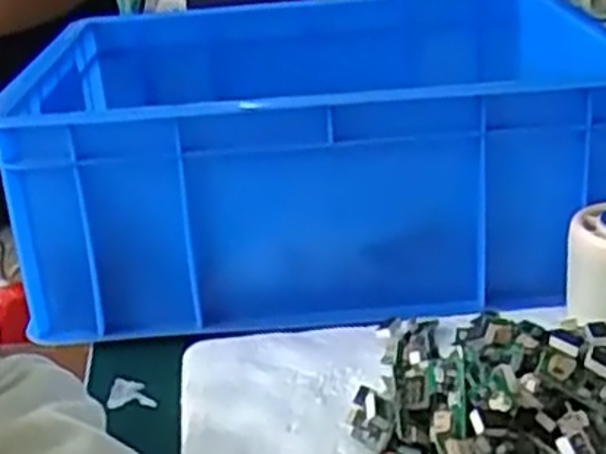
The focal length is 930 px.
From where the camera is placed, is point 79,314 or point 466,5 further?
point 466,5

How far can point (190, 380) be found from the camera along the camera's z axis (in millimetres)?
444

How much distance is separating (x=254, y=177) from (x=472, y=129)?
0.109 metres

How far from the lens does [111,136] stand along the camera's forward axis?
0.446 metres

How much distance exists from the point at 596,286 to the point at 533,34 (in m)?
0.289

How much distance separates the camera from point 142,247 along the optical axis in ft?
1.564

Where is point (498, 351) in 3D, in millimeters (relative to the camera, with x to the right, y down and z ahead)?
(80, 51, 383)

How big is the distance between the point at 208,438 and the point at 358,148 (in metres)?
0.151

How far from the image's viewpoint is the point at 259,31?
26.85 inches

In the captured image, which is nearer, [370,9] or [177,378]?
[177,378]

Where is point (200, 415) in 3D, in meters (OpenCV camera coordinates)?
(-0.045, 0.082, 0.412)

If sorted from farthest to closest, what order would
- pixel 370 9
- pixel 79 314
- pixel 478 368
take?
pixel 370 9 > pixel 79 314 > pixel 478 368

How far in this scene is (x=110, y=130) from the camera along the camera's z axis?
44.2cm

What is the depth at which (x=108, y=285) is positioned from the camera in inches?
19.28

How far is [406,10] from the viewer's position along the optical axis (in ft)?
2.174

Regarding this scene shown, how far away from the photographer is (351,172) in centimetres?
45.7

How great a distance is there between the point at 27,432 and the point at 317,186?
21.0 centimetres

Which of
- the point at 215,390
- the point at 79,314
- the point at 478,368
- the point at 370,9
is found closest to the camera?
the point at 478,368

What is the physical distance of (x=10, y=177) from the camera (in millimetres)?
450

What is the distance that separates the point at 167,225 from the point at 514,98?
18.1cm

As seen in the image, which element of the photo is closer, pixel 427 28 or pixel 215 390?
pixel 215 390

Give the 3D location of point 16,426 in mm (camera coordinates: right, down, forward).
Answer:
(-90, 63, 297)

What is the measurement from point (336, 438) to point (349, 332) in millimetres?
88
